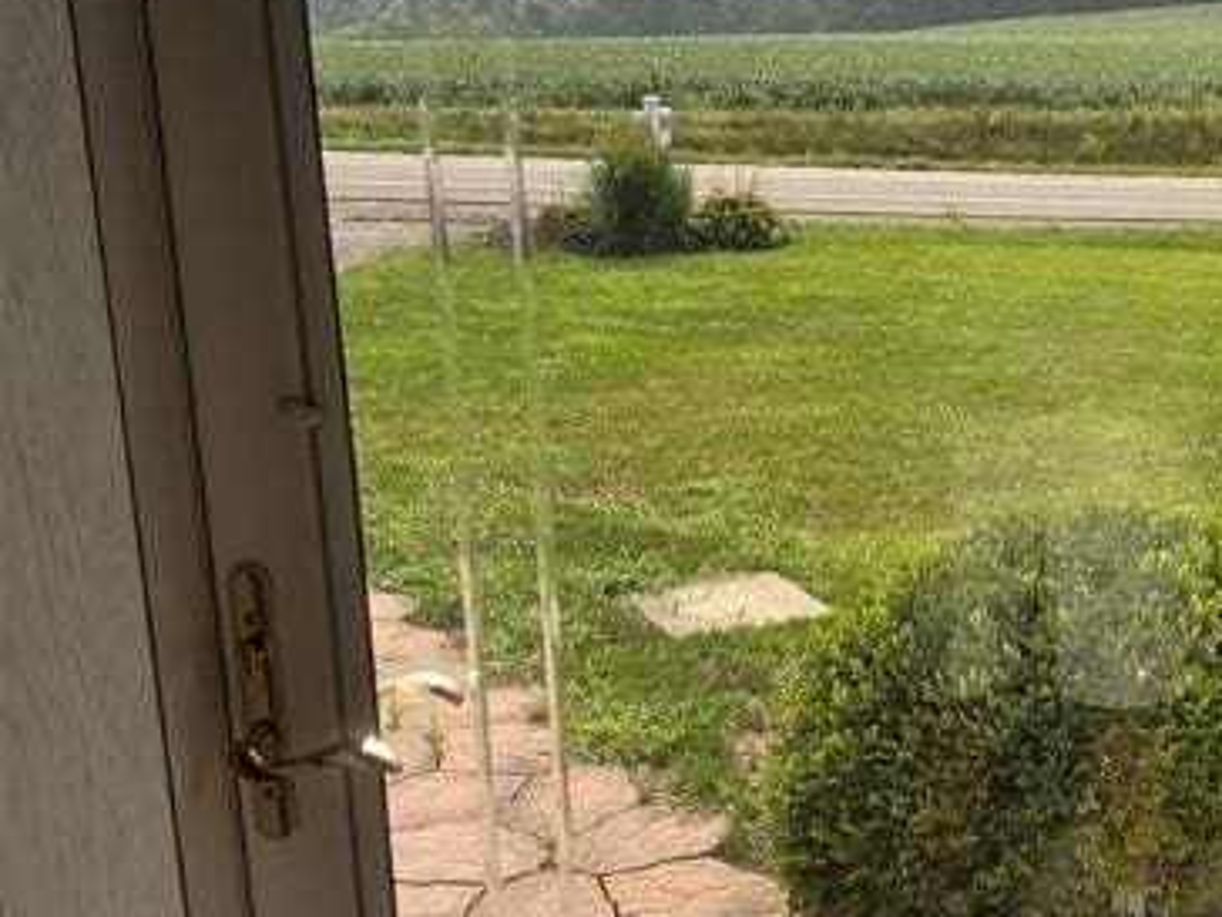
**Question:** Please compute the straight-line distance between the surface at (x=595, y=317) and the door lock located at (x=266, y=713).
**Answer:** Around 0.29 m, point to point.

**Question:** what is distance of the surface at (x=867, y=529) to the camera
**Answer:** 1.35 m or so.

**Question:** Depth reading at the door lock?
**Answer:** Maybe 1.38 m.

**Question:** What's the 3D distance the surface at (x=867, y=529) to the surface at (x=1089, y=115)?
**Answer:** Best guess: 0.25 m.

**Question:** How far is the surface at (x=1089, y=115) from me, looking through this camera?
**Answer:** About 1.28 m from the camera.

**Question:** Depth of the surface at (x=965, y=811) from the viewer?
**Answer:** The depth is 1.37 m.

